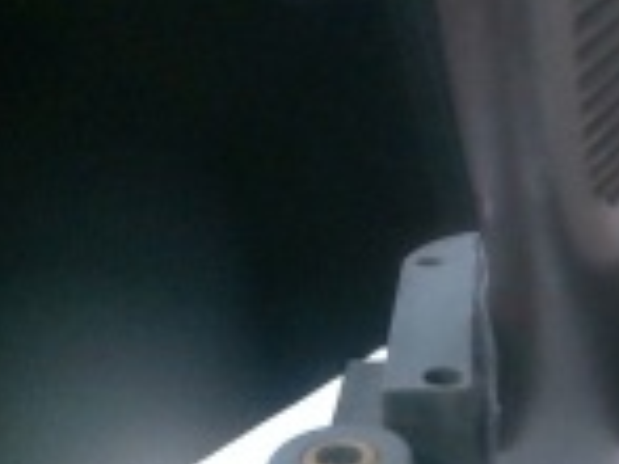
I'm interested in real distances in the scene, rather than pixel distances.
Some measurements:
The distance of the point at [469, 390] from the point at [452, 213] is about 155 centimeters.
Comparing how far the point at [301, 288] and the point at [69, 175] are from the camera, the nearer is the point at [69, 175].
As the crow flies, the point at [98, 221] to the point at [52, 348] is 19 centimeters.
